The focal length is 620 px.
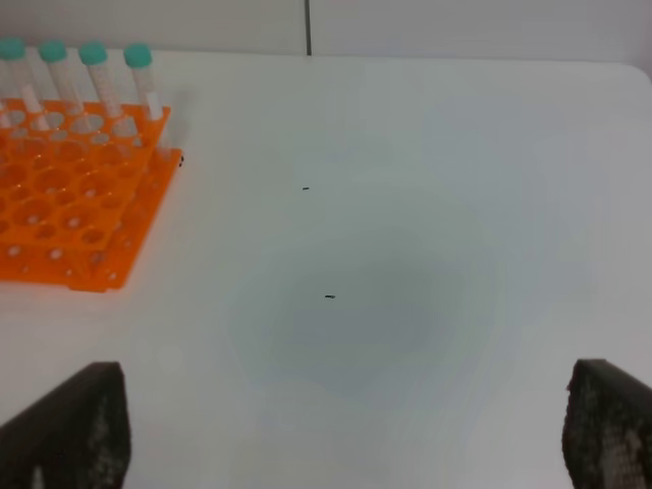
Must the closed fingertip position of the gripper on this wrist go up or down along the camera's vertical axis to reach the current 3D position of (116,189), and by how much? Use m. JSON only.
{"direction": "up", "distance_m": 0.072}

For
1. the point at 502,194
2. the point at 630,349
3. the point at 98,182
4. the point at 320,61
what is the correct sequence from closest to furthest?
the point at 630,349, the point at 98,182, the point at 502,194, the point at 320,61

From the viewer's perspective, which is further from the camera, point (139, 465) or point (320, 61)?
point (320, 61)

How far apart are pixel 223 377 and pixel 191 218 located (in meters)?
0.156

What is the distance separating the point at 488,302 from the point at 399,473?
0.488 feet

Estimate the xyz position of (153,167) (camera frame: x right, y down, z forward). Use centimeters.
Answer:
(-14.9, -6.6, 53.1)

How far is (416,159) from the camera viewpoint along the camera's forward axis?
0.570m

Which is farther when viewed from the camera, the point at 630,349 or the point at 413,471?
the point at 630,349

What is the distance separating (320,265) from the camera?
48.9 cm

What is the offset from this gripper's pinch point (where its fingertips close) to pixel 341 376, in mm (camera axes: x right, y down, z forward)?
(7, 60, 305)

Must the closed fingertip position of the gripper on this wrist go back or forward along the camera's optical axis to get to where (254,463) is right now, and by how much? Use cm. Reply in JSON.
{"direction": "forward", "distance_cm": 26.7}

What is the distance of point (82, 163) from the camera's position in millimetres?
495

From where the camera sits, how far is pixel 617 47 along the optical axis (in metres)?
0.657

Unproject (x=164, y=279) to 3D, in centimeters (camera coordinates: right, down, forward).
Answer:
(-12.7, 2.6, 48.2)

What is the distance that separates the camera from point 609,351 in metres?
0.436

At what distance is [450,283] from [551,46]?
33.3cm

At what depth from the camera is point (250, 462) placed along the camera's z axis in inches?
15.25

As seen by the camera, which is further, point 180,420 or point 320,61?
point 320,61

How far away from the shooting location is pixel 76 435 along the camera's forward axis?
9.8cm

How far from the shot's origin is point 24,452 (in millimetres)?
85

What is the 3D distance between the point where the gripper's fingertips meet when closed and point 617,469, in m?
0.049

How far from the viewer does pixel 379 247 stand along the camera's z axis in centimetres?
50.1

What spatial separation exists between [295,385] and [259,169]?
0.220m

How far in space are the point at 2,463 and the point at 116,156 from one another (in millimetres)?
457

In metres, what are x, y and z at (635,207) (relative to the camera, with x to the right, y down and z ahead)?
(0.258, -0.032, 0.527)

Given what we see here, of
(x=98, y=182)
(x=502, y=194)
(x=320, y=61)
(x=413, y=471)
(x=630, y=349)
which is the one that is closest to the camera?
(x=413, y=471)

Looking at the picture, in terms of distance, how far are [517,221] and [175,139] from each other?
32.1 cm
